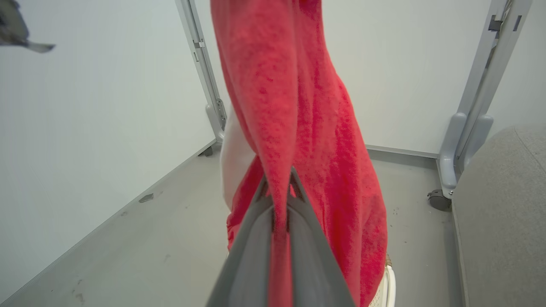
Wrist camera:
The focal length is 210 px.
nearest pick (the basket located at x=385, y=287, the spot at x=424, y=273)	the basket located at x=385, y=287
